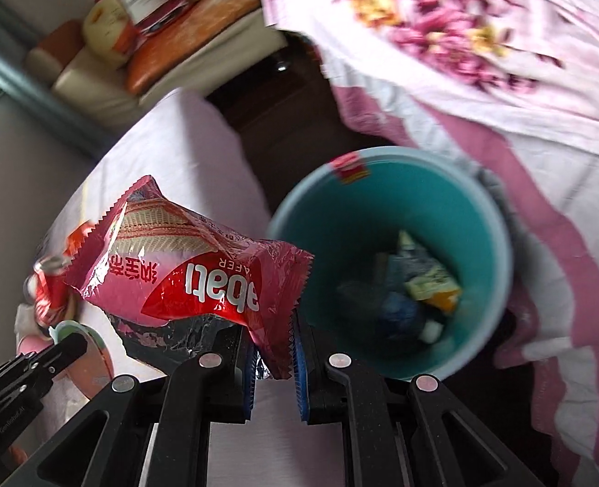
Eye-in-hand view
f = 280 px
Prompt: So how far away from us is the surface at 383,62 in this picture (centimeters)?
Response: Estimated at 29.8 cm.

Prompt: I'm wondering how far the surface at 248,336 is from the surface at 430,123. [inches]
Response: I get 14.0 in.

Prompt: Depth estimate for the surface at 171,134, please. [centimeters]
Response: Close to 34.5 cm.

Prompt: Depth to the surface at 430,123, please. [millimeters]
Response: 325 mm.

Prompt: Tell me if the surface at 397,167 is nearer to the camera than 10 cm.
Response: No

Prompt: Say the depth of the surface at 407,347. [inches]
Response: 13.9 in or so.

